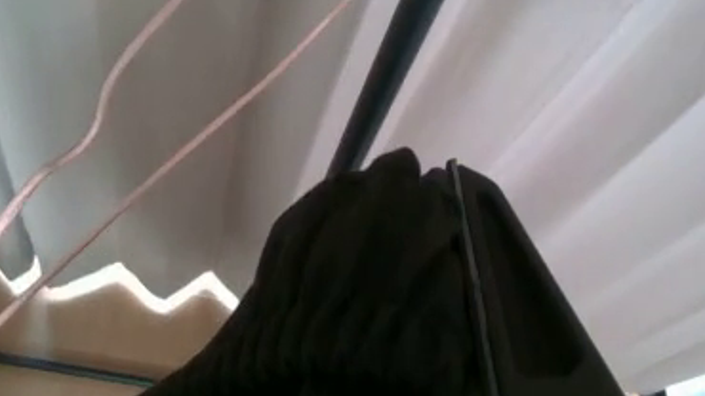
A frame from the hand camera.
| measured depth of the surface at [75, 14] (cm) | 70 |
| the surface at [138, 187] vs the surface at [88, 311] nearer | surface at [138, 187] |
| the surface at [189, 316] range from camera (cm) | 132 |
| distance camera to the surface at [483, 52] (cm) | 69 |
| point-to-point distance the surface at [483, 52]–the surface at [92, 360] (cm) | 97 |
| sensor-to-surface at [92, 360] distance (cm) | 122 |
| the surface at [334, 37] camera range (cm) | 66 |
